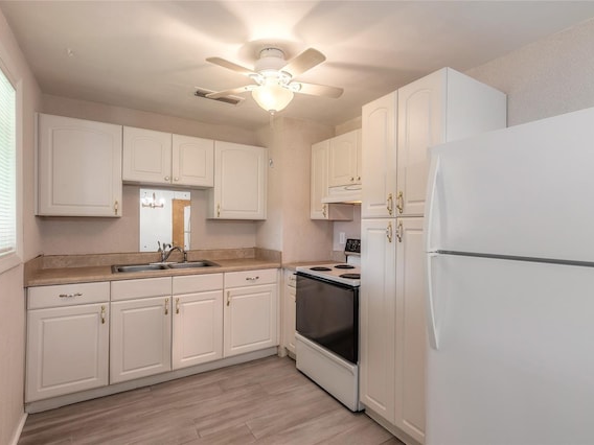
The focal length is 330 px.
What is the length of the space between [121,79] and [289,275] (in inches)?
86.0

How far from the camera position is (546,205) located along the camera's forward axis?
110 cm

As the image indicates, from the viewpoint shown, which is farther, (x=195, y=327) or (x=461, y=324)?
(x=195, y=327)

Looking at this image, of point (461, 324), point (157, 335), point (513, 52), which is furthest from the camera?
point (157, 335)

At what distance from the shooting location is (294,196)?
134 inches

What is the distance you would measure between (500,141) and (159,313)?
266cm

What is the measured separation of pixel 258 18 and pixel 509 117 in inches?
64.4

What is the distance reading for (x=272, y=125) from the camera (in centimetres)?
350

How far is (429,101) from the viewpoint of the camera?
182 cm

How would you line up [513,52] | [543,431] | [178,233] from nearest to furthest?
[543,431] → [513,52] → [178,233]

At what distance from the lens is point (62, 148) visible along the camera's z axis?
8.67ft

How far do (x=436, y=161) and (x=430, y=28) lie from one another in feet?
2.93

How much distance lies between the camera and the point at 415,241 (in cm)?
189

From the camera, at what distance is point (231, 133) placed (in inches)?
148

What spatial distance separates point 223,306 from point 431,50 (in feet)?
8.51

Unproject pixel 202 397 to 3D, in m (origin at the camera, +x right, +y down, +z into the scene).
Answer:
(-0.73, 1.36, 2.54)

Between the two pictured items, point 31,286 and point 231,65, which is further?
point 31,286

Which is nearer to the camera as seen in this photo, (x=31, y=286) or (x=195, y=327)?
(x=31, y=286)

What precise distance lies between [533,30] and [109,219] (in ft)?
11.6

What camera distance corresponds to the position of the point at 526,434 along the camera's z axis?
1.12m

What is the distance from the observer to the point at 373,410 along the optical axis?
2183 mm

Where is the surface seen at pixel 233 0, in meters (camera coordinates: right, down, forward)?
(-0.31, -1.10, 1.62)

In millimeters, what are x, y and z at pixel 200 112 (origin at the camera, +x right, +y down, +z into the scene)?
(-954, -1090, 3241)
